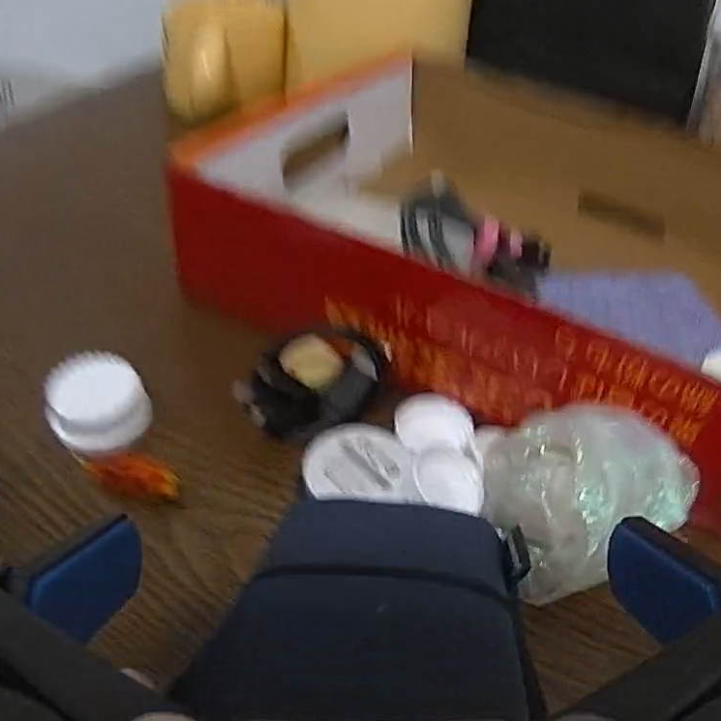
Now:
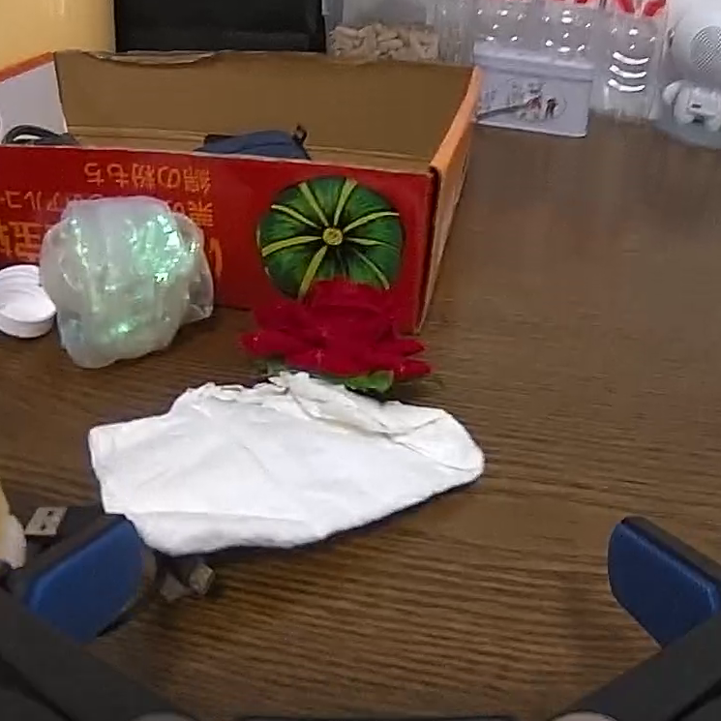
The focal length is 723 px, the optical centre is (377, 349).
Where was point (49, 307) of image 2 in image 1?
[479, 490]
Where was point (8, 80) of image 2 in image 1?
[362, 90]
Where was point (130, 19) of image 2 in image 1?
[479, 9]
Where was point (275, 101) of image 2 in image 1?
[672, 186]
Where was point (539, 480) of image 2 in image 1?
out of view
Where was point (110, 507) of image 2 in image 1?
out of view
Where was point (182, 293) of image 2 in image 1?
hidden
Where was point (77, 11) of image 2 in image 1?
out of view
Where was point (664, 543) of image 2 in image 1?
on the gripper
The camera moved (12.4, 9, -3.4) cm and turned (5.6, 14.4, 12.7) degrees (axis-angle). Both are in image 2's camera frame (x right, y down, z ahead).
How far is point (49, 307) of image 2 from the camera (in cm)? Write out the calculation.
Match in image 1: (479, 490)
Lens distortion: too large to triangulate
Depth ≈ 28.5 cm
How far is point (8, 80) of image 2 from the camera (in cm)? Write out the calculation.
Match in image 1: (362, 90)
Lens distortion: too large to triangulate
Depth ≈ 44.3 cm
